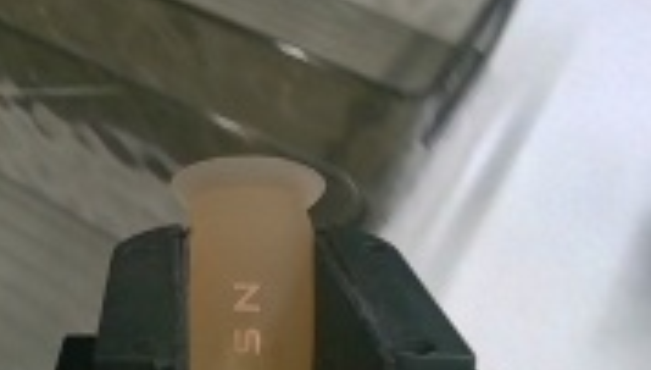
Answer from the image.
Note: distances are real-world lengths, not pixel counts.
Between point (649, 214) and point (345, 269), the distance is 27.6 centimetres.
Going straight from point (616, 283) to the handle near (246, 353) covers 25.1 centimetres.
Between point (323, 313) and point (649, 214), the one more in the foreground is point (323, 313).
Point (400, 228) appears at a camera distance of 31.0 centimetres.
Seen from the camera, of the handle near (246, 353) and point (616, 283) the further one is point (616, 283).
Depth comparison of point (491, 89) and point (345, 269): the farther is point (491, 89).
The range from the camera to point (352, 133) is 25.2 centimetres.
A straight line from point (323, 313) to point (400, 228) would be 22.1 centimetres long.
